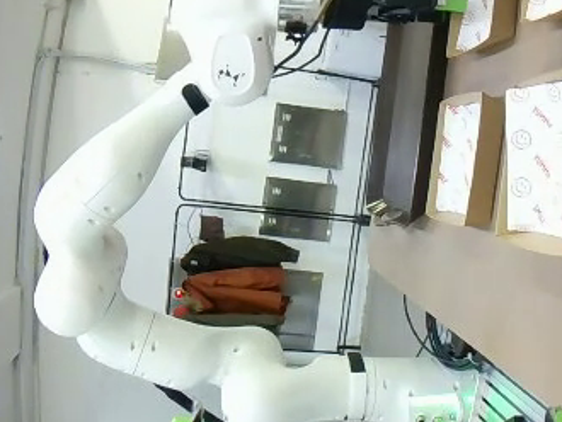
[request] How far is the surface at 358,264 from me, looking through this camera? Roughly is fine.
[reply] 4.5 meters
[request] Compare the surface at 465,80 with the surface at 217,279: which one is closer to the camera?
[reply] the surface at 465,80
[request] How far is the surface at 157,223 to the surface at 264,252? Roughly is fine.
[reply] 0.8 meters
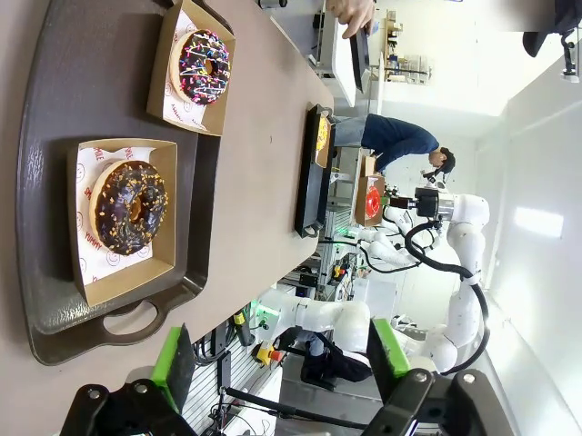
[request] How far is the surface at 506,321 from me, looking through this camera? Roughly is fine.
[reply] 2.8 meters
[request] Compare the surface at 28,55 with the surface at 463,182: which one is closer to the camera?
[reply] the surface at 28,55
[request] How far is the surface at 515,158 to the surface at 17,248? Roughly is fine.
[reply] 4.2 meters
